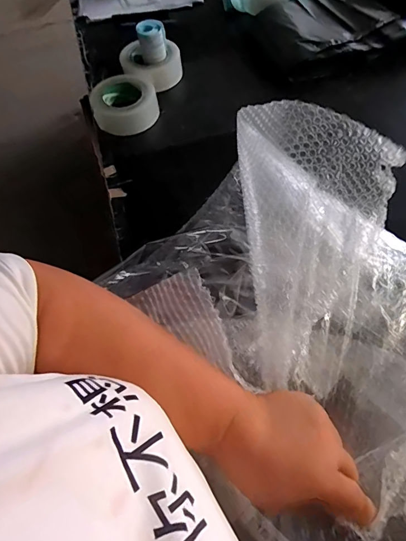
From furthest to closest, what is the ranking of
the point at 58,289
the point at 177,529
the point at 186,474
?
1. the point at 58,289
2. the point at 186,474
3. the point at 177,529

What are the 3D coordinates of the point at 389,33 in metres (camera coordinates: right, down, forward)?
(0.379, -0.482, 0.741)

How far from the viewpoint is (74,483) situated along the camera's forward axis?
0.20m

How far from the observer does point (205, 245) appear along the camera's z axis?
1.436 ft

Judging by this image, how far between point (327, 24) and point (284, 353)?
74.9 cm

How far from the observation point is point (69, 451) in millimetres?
201

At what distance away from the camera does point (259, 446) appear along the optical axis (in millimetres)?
291

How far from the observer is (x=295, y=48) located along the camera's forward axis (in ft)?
2.42

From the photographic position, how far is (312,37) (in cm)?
74.0

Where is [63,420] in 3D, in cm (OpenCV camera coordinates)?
(-7.3, 7.9, 21.5)

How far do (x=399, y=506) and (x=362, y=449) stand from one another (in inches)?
1.86

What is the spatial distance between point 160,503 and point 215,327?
0.14 metres

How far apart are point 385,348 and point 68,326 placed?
0.28m

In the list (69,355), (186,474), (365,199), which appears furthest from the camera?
(365,199)

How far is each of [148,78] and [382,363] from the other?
2.120 ft

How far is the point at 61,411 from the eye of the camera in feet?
0.72

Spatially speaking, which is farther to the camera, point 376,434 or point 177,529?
point 376,434

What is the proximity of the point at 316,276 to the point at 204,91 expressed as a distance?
0.47 meters

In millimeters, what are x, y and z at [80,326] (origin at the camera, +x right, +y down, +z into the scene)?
(-91, 41, 299)

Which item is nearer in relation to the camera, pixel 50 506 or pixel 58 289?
pixel 50 506

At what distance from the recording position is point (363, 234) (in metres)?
0.35

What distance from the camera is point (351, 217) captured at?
0.35 m

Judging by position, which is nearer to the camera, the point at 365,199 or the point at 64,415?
the point at 64,415
